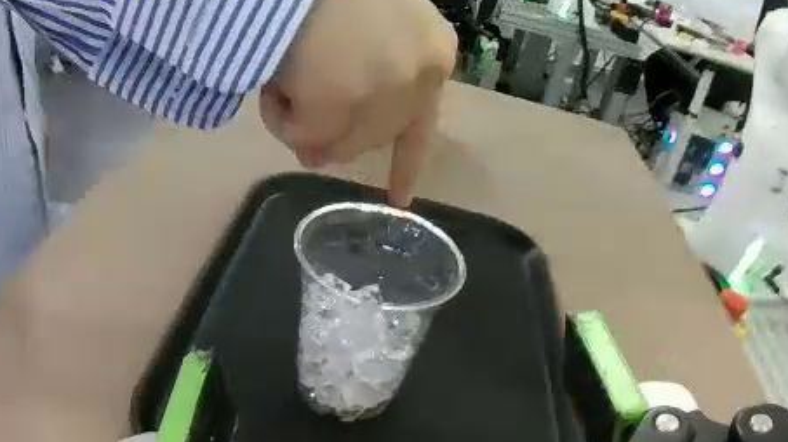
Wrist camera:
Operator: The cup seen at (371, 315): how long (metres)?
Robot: 0.124 m
